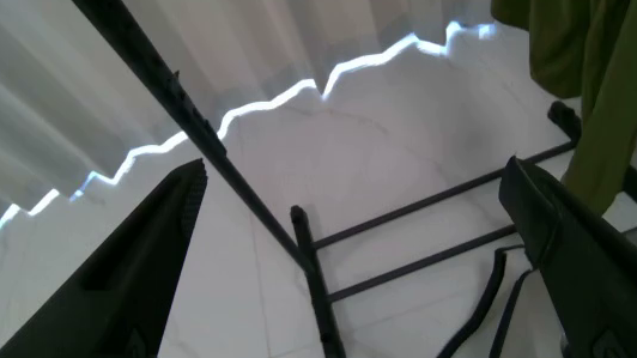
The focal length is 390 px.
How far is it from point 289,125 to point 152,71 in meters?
0.819

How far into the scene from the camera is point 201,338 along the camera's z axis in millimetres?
931

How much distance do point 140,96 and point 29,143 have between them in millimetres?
380

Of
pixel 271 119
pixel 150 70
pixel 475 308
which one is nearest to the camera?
pixel 150 70

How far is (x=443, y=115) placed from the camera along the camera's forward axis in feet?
3.623

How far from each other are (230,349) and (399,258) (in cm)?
44.3

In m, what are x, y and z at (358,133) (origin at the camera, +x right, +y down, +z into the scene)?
(0.122, -0.136, 1.165)

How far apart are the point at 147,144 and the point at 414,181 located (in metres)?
0.945

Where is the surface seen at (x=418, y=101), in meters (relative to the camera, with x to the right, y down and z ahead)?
(0.302, -0.233, 1.161)

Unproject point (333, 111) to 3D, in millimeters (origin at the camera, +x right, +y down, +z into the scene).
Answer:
(50, -214, 1243)

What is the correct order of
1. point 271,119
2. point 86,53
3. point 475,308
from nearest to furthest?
point 475,308 → point 86,53 → point 271,119

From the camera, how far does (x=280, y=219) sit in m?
1.070

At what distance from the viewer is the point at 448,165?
100.5 centimetres

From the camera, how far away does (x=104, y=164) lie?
133.5 cm

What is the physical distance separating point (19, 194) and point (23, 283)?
32.8cm

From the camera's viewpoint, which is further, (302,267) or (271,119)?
(271,119)

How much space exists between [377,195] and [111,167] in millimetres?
941

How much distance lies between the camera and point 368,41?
1262 mm

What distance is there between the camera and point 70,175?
4.397ft

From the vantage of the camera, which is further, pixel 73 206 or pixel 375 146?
pixel 73 206

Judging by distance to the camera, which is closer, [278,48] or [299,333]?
[299,333]

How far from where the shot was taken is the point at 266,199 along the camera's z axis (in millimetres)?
1127

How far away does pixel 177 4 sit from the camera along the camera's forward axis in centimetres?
106.7
